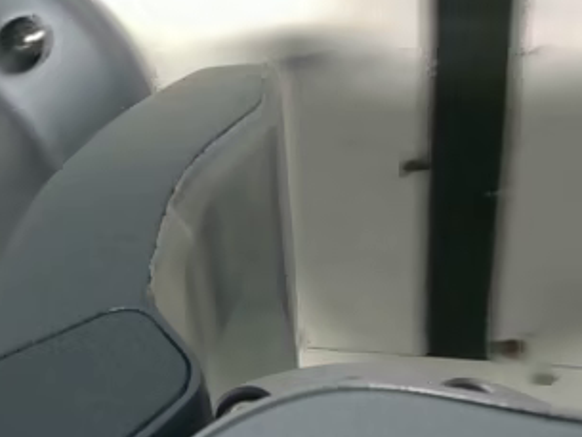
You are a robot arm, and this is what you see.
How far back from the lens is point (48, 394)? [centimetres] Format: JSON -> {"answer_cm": 7}
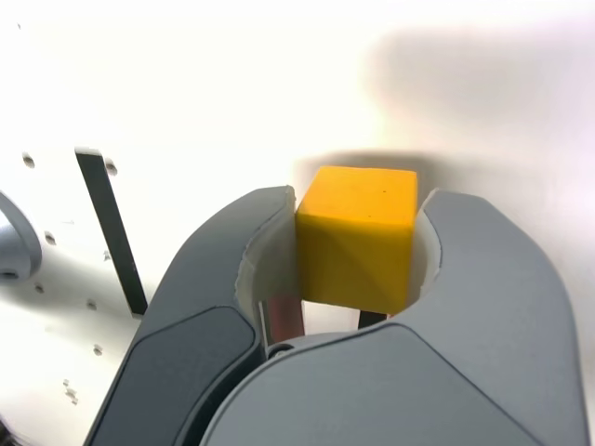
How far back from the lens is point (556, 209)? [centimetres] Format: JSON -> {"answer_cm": 18}
